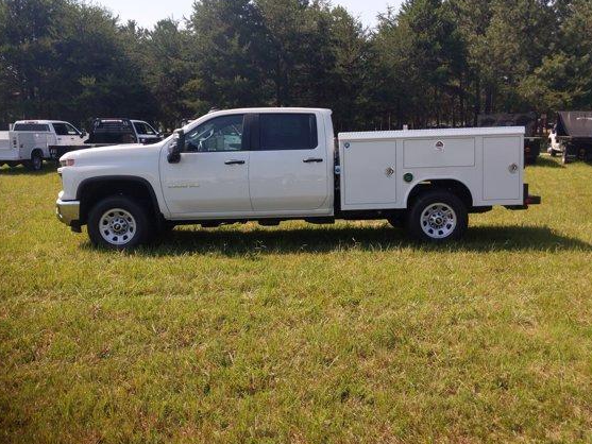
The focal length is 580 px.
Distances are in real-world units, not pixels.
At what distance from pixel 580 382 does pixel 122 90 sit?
36.8m

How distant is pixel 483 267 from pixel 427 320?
197 cm

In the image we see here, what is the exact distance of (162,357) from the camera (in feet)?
14.0

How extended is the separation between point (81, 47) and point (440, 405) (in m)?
37.9

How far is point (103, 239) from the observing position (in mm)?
7804

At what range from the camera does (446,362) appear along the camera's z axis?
13.6 ft

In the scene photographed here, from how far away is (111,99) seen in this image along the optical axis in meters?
36.9

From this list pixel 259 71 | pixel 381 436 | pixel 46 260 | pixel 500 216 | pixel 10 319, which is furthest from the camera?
pixel 259 71

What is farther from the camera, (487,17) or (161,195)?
(487,17)

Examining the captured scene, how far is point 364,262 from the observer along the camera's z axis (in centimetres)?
680

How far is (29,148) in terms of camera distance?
21.7 m

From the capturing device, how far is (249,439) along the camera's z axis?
3.24 meters

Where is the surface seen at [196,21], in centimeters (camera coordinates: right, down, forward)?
(-576, -1155, 3316)

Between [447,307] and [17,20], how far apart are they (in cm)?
3827

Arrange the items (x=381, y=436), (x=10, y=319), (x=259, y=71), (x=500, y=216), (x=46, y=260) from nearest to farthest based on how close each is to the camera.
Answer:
(x=381, y=436)
(x=10, y=319)
(x=46, y=260)
(x=500, y=216)
(x=259, y=71)

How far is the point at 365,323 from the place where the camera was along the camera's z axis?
16.0 ft

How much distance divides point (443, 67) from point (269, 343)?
31.0 meters

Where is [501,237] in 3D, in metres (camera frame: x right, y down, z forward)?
(2.97, 0.22, 8.33)

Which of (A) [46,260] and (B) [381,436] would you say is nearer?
(B) [381,436]

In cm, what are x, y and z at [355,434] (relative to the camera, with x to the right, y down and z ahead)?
(34, 120, 328)

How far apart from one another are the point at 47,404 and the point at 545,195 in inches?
466

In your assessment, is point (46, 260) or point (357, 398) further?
point (46, 260)

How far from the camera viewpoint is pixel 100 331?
4.75 meters
